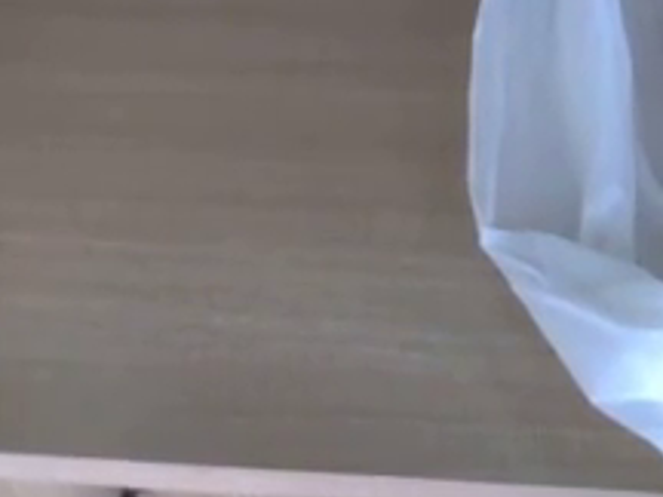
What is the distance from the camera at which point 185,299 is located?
20.03 inches

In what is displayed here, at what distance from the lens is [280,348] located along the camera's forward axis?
0.492 meters

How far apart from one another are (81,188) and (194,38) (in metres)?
0.134

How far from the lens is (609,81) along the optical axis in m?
0.529

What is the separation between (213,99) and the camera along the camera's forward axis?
0.600m

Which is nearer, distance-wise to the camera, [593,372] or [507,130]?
[593,372]

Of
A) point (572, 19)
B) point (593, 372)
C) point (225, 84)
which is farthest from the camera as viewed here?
point (225, 84)

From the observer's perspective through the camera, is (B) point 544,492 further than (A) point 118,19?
No

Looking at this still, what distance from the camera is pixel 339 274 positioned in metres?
0.522

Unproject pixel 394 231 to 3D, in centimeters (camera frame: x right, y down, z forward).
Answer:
(3.1, -0.7, 54.3)

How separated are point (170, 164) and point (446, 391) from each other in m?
0.200

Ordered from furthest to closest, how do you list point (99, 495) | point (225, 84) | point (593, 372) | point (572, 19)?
point (225, 84), point (572, 19), point (99, 495), point (593, 372)

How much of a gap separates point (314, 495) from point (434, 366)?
0.277 ft

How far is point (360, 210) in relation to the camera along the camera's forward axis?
55.1 cm

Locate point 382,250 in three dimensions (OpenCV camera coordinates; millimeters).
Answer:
(24, 2, 534)

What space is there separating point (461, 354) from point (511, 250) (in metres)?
0.057

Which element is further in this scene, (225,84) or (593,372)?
(225,84)

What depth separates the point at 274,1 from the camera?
66.0 centimetres

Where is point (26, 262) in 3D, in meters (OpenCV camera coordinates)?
(-0.156, 0.008, 0.519)

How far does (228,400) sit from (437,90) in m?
0.239

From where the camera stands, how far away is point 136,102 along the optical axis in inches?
23.51

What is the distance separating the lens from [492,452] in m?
0.461

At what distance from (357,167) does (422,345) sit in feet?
0.395
